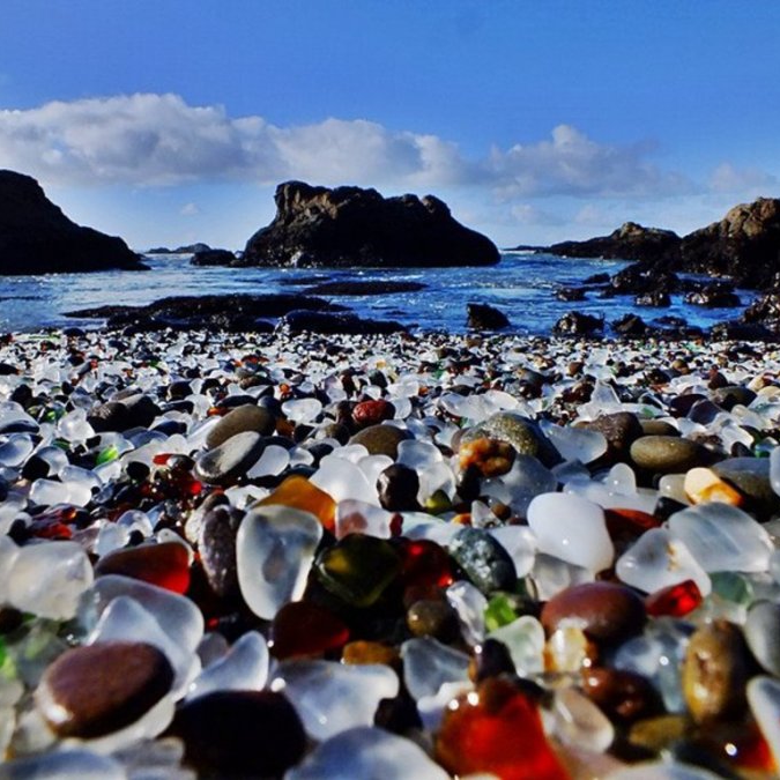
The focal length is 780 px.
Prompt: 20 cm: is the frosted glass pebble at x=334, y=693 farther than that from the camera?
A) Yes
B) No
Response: B

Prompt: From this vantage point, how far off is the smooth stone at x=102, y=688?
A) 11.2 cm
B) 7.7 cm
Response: A

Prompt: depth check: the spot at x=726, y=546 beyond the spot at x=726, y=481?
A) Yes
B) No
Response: B

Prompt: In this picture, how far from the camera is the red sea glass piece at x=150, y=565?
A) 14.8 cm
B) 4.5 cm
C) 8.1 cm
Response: A

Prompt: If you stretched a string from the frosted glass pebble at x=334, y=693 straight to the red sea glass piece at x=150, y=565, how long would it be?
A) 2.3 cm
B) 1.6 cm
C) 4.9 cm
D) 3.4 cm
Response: C

